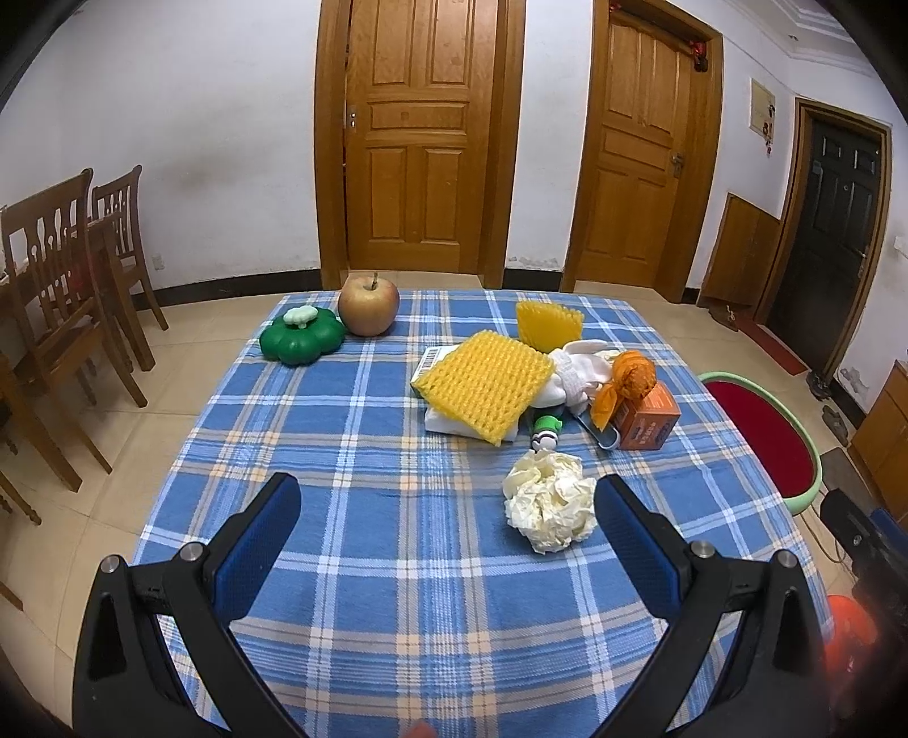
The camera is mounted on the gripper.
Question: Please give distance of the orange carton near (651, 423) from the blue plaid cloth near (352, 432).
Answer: 24.2 cm

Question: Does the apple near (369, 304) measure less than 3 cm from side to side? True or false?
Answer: false

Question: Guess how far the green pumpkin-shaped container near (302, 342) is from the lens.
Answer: 33.1 cm

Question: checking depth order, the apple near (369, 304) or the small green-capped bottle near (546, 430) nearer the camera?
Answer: the small green-capped bottle

